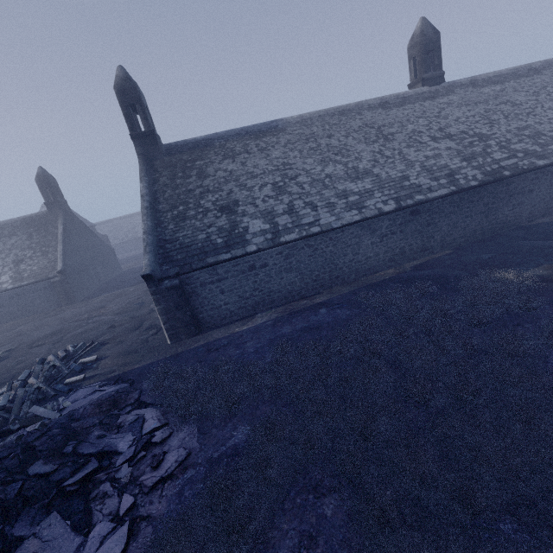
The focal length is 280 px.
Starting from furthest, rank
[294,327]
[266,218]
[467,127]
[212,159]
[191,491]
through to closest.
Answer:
[467,127], [212,159], [266,218], [294,327], [191,491]

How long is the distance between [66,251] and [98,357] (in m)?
19.3

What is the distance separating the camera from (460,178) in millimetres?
13977

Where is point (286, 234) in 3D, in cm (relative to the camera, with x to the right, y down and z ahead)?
(45, -188, 1240)

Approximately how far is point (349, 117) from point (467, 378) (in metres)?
16.6

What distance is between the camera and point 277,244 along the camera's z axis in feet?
39.8

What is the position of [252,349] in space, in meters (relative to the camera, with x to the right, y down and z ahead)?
(-0.85, 2.60, 9.85)

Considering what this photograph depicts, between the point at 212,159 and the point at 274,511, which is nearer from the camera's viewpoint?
the point at 274,511

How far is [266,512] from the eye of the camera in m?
4.34

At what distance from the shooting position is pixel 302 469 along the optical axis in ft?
17.2

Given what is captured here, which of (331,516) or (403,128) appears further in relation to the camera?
(403,128)

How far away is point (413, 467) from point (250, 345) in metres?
6.54

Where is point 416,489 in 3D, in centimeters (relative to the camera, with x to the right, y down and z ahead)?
(207, 317, 411)

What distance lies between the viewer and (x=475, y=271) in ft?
36.9

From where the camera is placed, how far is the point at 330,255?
13031 mm

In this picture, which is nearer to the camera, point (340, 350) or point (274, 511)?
point (274, 511)

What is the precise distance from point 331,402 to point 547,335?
5301mm

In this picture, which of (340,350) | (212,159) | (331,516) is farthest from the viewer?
(212,159)

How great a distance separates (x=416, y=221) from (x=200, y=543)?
46.4 ft

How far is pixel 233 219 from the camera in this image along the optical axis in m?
13.0

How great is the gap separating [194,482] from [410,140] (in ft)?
59.8

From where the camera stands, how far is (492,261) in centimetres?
1178

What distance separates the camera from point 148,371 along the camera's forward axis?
1020 centimetres
